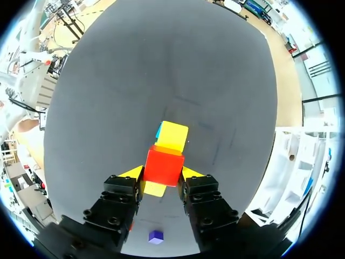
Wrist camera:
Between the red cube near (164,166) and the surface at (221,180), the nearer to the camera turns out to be the red cube near (164,166).
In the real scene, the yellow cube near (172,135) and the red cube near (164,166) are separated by 0.044 m, point to point.
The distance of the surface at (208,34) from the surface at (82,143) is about 0.420 m.
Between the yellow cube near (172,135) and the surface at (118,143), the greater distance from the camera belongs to the surface at (118,143).
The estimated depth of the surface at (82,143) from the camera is 0.204 m.
